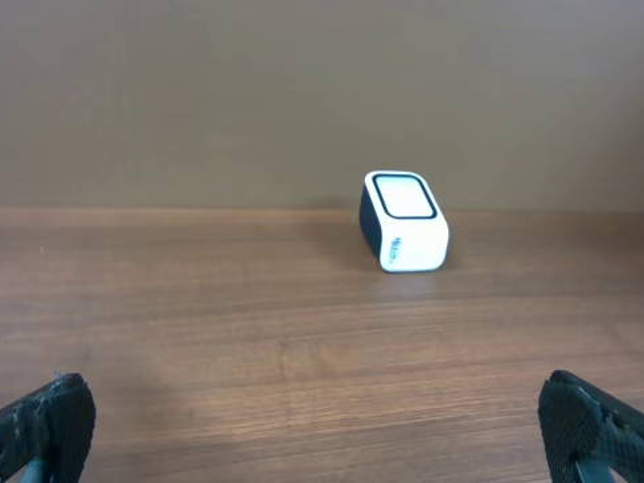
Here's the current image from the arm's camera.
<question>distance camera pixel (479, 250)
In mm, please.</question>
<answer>614 millimetres.</answer>
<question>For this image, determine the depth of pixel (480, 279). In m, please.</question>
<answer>0.548 metres.</answer>
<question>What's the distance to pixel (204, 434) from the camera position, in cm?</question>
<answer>32.3 centimetres.</answer>
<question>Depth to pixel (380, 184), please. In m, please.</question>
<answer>0.566 metres.</answer>
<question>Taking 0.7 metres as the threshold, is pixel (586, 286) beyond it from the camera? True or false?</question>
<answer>False.</answer>
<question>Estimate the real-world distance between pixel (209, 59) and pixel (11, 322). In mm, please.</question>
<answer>363 millimetres.</answer>
